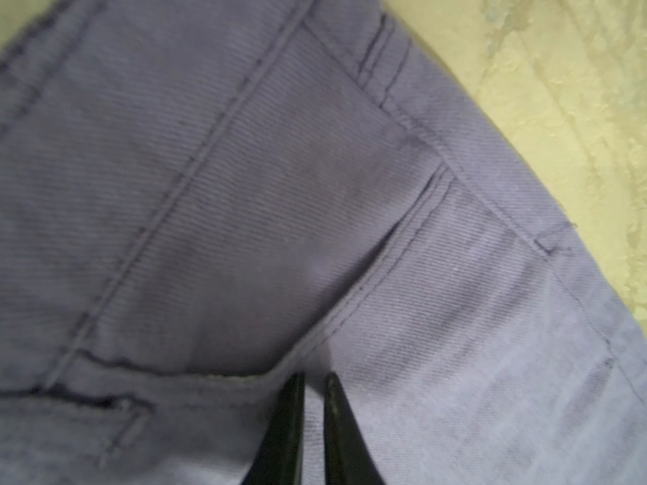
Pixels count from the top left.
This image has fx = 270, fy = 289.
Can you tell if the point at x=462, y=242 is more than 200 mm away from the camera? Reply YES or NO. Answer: NO.
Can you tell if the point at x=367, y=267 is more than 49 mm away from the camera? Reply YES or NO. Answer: YES.
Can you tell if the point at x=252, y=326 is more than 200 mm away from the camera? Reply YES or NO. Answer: NO.
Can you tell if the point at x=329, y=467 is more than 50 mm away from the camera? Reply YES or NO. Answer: YES.
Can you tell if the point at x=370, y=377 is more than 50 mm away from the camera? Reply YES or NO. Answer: YES.
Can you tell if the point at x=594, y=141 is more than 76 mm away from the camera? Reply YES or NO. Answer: YES.
